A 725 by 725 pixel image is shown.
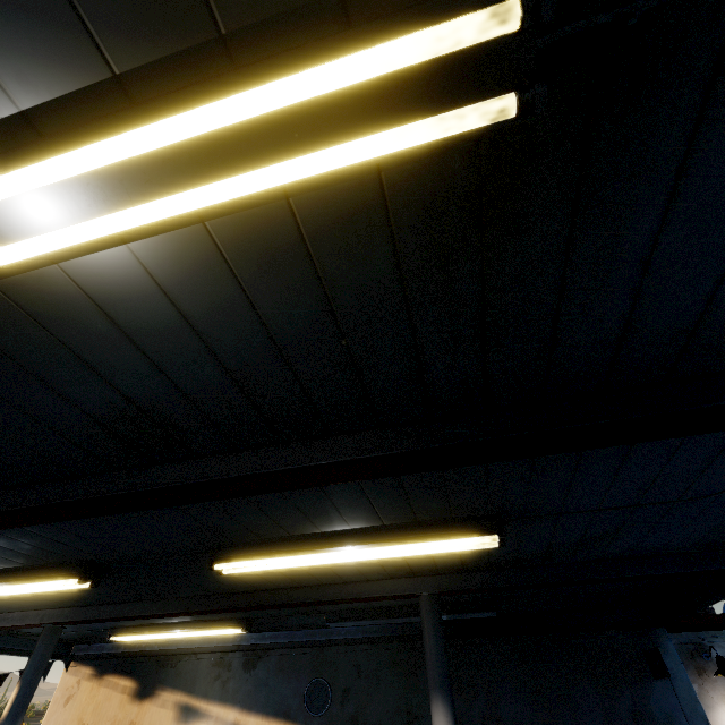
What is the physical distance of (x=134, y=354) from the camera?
1806 millimetres

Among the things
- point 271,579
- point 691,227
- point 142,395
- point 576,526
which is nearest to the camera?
point 691,227

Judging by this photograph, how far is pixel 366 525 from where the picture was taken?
355cm

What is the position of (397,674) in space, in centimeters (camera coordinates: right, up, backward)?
(70, -632, -734)

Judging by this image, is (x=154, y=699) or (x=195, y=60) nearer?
(x=195, y=60)

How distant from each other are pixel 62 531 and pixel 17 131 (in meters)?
3.85

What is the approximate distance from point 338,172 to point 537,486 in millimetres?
2907

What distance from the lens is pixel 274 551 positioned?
3719 mm

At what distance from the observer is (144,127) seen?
3.10 feet

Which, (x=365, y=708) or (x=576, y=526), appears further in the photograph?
(x=365, y=708)

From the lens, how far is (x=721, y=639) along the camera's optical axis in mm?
7145

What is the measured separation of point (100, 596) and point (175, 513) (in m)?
3.83

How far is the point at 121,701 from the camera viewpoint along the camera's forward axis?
27.0ft

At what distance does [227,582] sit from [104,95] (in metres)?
5.63

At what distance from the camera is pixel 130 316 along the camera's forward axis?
1.64m

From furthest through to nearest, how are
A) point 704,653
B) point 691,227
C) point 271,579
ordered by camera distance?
1. point 704,653
2. point 271,579
3. point 691,227

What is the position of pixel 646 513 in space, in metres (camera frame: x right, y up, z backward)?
(2.72, -1.45, -3.47)

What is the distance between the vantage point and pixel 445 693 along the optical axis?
13.6ft

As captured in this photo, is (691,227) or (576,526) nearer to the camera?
(691,227)

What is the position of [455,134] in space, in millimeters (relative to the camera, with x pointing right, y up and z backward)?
(267, 652, -1035)

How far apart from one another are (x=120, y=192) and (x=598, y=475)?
136 inches

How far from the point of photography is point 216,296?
1565 mm

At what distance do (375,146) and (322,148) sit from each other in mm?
180
